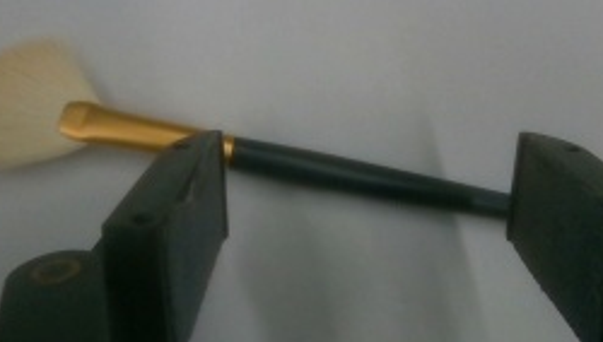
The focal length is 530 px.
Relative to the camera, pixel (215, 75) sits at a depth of 12.3 cm.
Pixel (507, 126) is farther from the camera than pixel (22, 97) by 2.1 cm.
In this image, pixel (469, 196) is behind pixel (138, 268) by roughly 5.8 cm.
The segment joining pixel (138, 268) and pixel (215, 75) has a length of 6.8 cm.
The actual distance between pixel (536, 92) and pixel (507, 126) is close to 1.3 cm.
